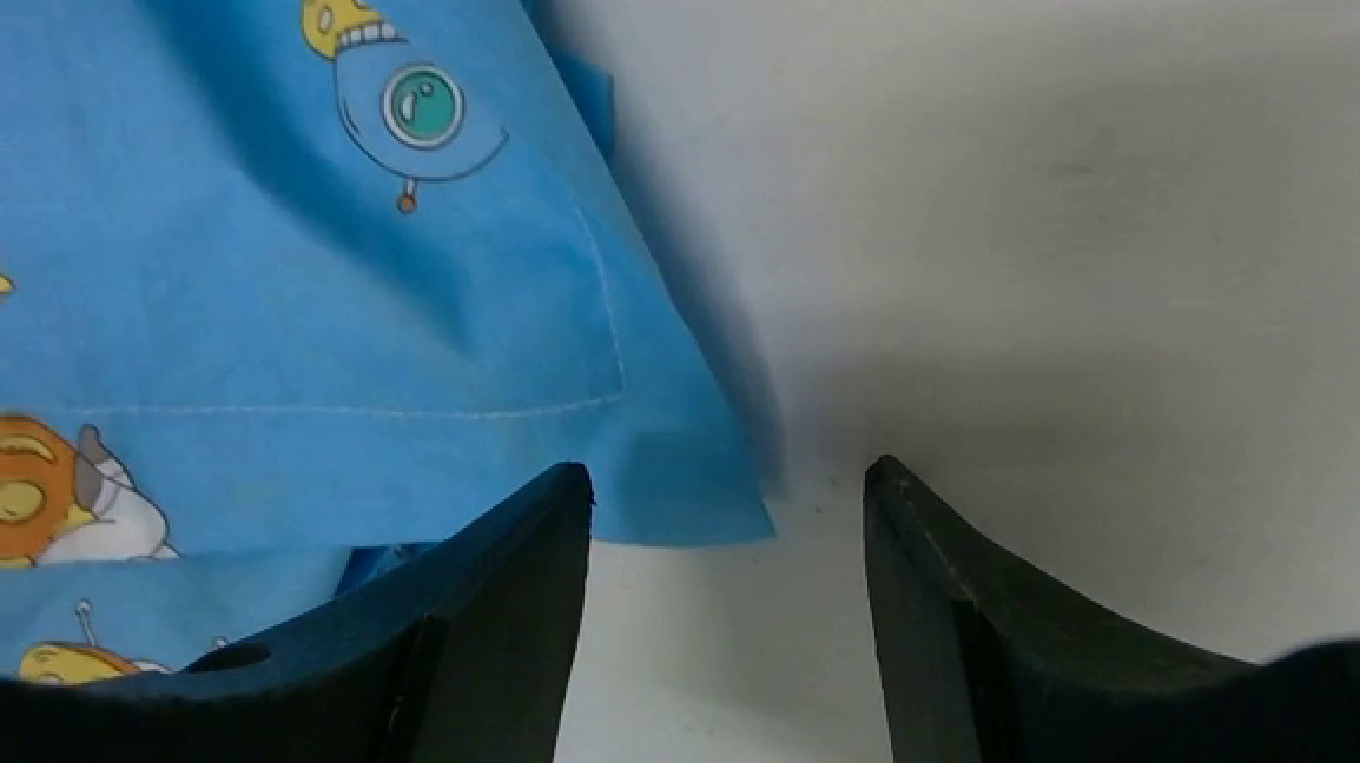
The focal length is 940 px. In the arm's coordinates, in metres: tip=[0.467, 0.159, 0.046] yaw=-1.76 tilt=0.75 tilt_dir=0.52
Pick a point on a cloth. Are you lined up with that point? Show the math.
Cloth: at (333, 286)
Spot straight below the gripper: (731, 474)
Offset right in the picture ≈ -0.063 m
Offset up in the picture ≈ 0.030 m
Picture right, in the arm's axes = (cos(yaw), sin(yaw)) = (cos(-1.76), sin(-1.76)) = (-0.188, -0.982)
Picture up, in the arm's axes = (-sin(yaw), cos(yaw)) = (0.982, -0.188)
Move = offset right × picture right + offset up × picture up = -0.063 × (-0.188, -0.982) + 0.030 × (0.982, -0.188) = (0.041, 0.056) m
New position = tip + move = (0.467, 0.159) + (0.041, 0.056) = (0.508, 0.215) m
Length of the move = √(0.041² + 0.056²) = 0.069 m
Lined up (within 0.02 m)? 0.069 ≥ 0.02, so no
